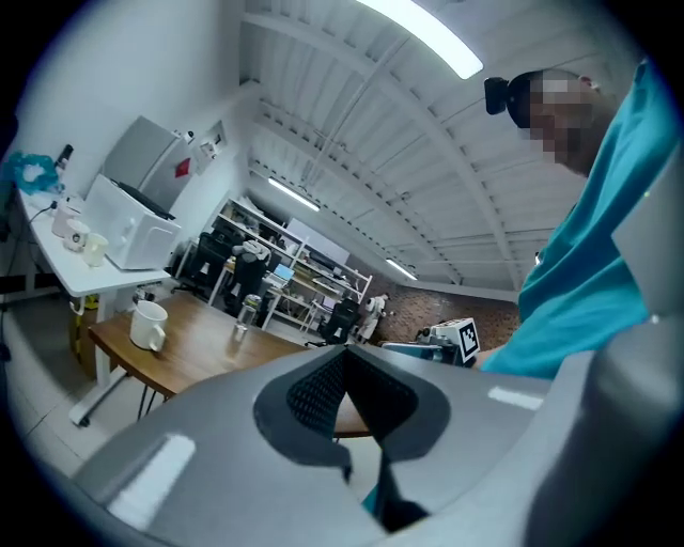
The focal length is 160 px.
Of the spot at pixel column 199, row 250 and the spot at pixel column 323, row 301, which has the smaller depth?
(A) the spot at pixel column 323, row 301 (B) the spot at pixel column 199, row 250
B
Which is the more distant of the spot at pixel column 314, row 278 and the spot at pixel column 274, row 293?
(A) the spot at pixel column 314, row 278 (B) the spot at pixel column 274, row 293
A
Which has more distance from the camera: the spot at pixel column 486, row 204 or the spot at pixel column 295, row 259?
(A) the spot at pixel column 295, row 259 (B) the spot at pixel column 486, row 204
A
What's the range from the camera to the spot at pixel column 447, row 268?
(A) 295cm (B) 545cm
A
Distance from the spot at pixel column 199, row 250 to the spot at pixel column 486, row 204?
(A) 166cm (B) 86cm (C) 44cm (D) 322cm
D
